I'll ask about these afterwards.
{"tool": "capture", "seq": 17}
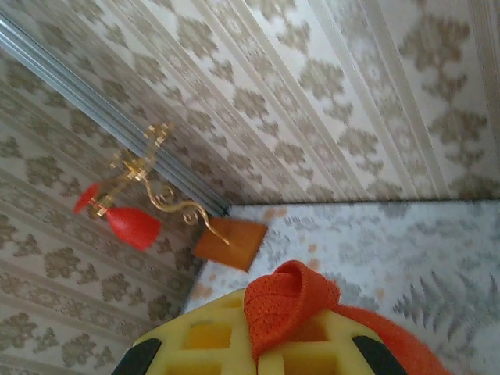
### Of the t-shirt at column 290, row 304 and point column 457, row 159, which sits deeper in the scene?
That's point column 457, row 159.

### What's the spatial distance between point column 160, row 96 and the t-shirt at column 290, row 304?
roughly 600 mm

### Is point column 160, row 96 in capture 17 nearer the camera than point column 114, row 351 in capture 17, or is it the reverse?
It looks like point column 160, row 96 in capture 17 is nearer.

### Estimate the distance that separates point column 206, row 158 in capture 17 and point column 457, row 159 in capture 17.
That's roughly 516 mm.

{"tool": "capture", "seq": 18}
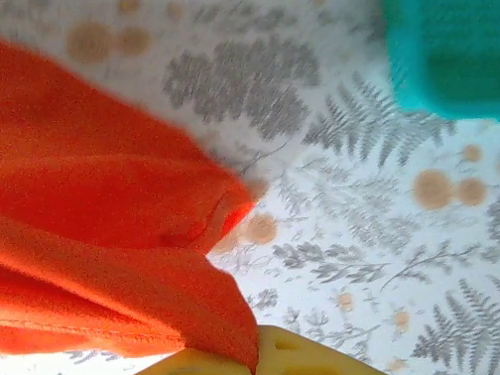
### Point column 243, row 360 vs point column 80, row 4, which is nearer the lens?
That's point column 243, row 360.

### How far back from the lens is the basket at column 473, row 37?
The camera is 400 mm from the basket at column 473, row 37.

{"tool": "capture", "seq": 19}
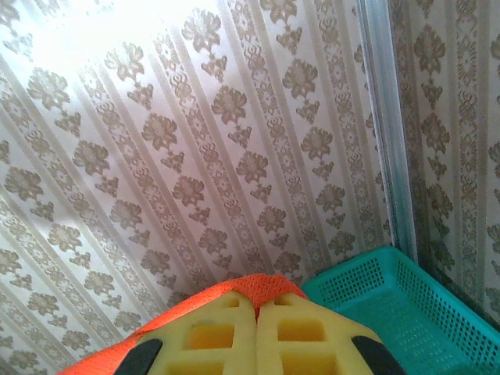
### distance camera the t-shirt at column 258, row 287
Around 88 mm.

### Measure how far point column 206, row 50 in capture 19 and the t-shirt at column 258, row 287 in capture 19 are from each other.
520 mm

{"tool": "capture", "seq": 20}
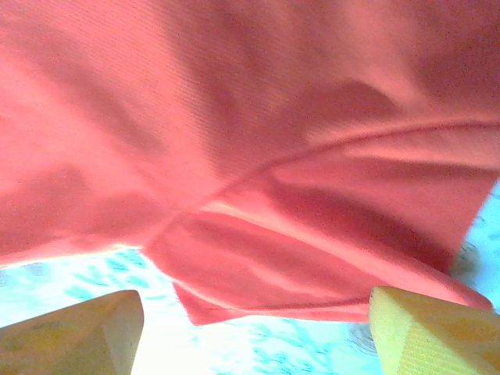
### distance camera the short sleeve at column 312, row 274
Maybe 157 mm.

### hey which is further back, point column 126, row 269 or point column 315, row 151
I think point column 126, row 269.

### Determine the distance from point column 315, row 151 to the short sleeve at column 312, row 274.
Just about 65 mm.

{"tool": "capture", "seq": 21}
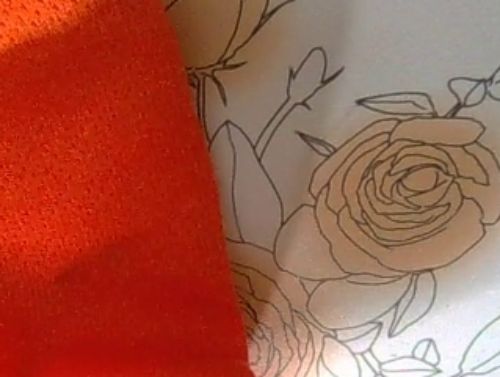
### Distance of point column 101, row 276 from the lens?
I'd estimate 93 mm.

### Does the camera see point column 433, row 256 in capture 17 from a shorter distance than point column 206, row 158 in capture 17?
Yes.

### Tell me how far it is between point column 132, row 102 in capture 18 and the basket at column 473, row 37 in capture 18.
Best guess: 352 mm.

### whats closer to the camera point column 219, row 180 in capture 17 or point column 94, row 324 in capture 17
That's point column 94, row 324 in capture 17.

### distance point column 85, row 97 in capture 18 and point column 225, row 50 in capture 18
About 141 mm, straight-line.

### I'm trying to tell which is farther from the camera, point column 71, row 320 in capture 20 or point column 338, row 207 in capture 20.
Point column 338, row 207 in capture 20.

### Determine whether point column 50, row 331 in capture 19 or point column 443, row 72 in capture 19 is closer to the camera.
Looks like point column 443, row 72 in capture 19.

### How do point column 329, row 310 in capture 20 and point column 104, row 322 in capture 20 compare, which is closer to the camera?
Going with point column 104, row 322 in capture 20.

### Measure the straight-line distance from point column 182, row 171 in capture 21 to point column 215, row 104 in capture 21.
About 10 mm.

